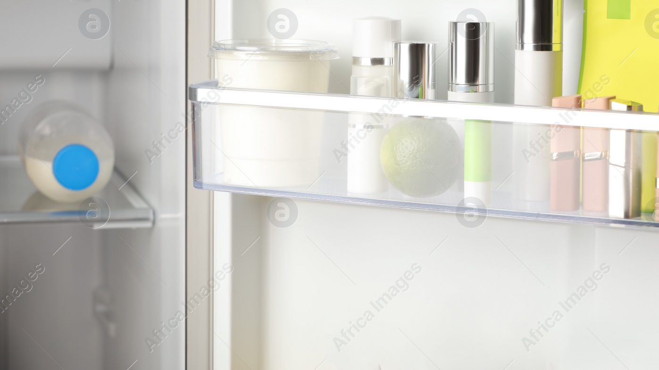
The z-distance from the camera to the spot at [143, 29] is 742 mm.
The z-distance from the camera to the bottle with blue cap near [66, 152] is 751 mm.
The z-distance from the camera to the clear container lid near [273, 49] is 631 mm.
The z-distance from the camera to the white plastic container with lid near [375, 85] is 634 mm.
The z-distance from the camera to the beige lipstick tube near [625, 167] is 573 mm.
The z-distance from the camera to the white cosmetic bottle near [537, 79] is 610 mm.
